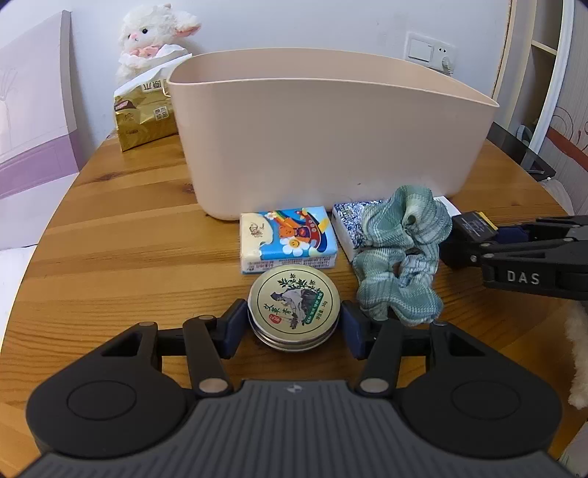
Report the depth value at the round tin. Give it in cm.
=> 14.1
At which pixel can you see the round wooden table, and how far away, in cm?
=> column 121, row 239, 20.5 centimetres
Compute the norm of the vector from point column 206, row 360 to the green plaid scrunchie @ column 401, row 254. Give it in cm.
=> 12.8
